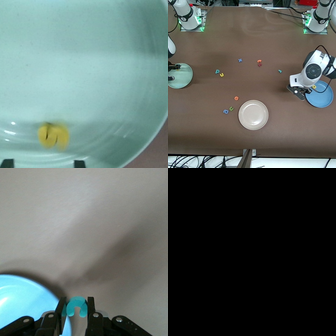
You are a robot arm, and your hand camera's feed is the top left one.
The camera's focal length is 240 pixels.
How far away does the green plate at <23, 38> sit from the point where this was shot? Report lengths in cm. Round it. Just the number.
16
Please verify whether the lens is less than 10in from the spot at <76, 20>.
Yes
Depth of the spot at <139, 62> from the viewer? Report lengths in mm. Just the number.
170
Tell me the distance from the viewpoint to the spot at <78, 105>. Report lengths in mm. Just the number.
186
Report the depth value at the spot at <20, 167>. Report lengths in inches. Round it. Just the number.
8
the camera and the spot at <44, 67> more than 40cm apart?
No
